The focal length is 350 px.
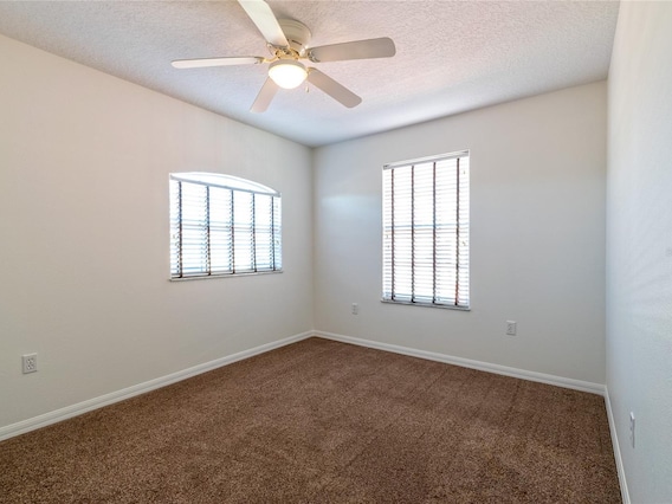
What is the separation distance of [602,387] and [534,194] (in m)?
1.70

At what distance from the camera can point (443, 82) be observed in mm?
2853

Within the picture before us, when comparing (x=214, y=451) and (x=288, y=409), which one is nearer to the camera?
(x=214, y=451)

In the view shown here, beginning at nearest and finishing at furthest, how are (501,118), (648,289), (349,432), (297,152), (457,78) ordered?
(648,289), (349,432), (457,78), (501,118), (297,152)

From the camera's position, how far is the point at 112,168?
109 inches

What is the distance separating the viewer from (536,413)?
8.46ft

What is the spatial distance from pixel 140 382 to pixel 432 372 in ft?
8.72

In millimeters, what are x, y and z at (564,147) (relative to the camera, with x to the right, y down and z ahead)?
(1969, -902, 3027)

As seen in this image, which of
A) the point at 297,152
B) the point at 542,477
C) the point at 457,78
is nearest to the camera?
the point at 542,477

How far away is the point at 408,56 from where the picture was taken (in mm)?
2448

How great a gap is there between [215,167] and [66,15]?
164 centimetres

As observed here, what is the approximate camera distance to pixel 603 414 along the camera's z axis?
2.55 meters

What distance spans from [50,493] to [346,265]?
3.33 m

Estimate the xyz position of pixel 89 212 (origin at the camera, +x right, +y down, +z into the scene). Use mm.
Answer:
(-1891, -304, 2629)

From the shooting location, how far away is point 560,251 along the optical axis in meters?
3.07

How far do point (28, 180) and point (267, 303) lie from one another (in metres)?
2.48

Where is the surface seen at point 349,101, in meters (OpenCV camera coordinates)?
(0.09, -1.05, 2.41)

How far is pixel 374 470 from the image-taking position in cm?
193

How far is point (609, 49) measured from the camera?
2.39 metres

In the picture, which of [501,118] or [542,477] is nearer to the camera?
[542,477]

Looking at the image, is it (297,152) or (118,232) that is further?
(297,152)

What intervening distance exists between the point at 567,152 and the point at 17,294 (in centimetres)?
433

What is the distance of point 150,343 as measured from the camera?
120 inches
